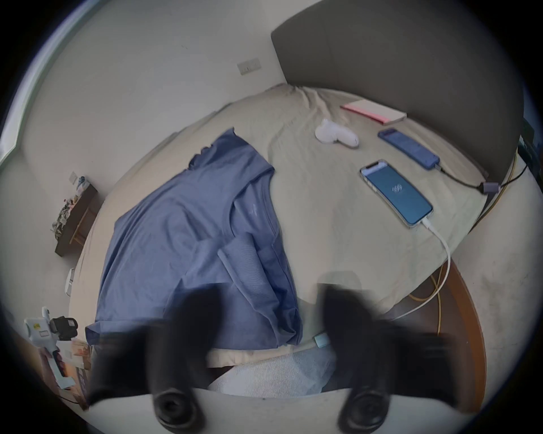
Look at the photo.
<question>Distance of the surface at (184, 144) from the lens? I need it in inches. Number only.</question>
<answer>30.2</answer>
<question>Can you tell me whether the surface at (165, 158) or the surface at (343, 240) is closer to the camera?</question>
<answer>surface at (343, 240)</answer>
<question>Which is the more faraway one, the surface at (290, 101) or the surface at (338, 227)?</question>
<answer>surface at (290, 101)</answer>
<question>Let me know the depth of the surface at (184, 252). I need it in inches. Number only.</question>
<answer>11.4</answer>
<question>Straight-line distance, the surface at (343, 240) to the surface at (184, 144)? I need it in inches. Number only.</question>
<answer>36.5</answer>
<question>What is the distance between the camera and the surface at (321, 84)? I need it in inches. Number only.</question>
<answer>27.0</answer>
